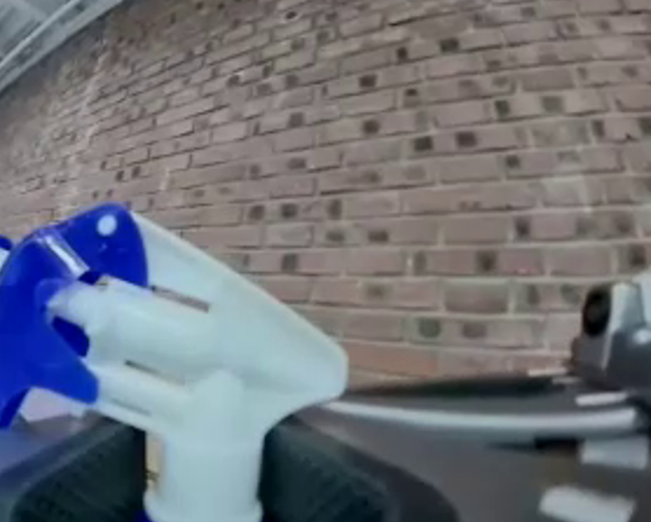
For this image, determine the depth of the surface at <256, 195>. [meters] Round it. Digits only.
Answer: 0.79
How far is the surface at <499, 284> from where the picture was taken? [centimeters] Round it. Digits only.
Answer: 62
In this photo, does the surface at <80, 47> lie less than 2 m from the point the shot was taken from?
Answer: Yes
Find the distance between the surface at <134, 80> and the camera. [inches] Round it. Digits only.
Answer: 40
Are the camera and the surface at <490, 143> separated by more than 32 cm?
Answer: Yes
